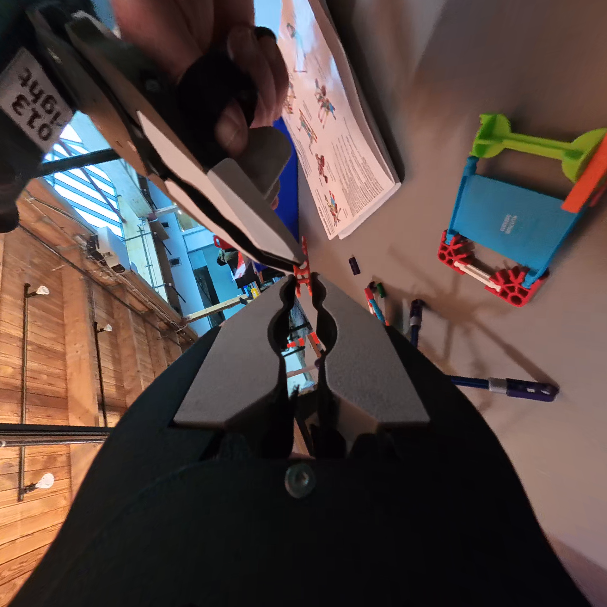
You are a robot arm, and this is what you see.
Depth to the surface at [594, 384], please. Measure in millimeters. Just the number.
133

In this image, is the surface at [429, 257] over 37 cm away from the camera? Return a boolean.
false

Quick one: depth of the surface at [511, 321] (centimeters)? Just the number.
16.3

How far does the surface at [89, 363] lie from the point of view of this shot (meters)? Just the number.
3.413

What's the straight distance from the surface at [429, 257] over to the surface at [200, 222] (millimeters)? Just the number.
180

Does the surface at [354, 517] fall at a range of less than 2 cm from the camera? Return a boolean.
false

